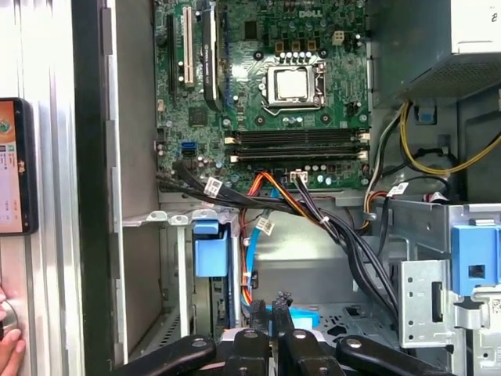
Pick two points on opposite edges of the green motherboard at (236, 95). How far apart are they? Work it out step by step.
Real span ≈ 24.3 cm
Edges: (156, 95), (366, 95)
Span in pixels = 366 - 156 = 210 px
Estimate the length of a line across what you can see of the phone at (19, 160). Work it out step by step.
Real span ≈ 16.5 cm
Edges: (19, 98), (19, 235)
Span in pixels = 235 - 98 = 137 px
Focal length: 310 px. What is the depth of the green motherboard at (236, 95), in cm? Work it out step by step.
Distance from the camera = focal length × real span / span in pixels = 310 × 24.3 / 210 = 35.9 cm
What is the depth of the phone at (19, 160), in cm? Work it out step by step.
Distance from the camera = focal length × real span / span in pixels = 310 × 16.5 / 137 = 37.3 cm
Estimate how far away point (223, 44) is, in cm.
31.9
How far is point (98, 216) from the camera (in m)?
0.20
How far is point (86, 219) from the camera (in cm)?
20.4
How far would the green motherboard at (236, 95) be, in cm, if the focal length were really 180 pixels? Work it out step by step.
Distance from the camera = focal length × real span / span in pixels = 180 × 24.3 / 210 = 20.8 cm
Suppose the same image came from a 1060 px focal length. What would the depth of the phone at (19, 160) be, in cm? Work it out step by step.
Distance from the camera = focal length × real span / span in pixels = 1060 × 16.5 / 137 = 127.7 cm
